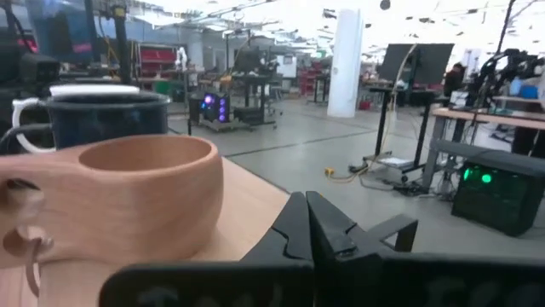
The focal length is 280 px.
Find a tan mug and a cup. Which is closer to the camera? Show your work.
Tan mug: at (131, 188), depth ≈ 14.4 cm
Cup: at (99, 112), depth ≈ 20.0 cm
Comparison: 14.4 < 20.0
Answer: tan mug
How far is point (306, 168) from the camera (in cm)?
323.9
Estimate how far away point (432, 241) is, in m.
1.979
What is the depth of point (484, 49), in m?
4.734
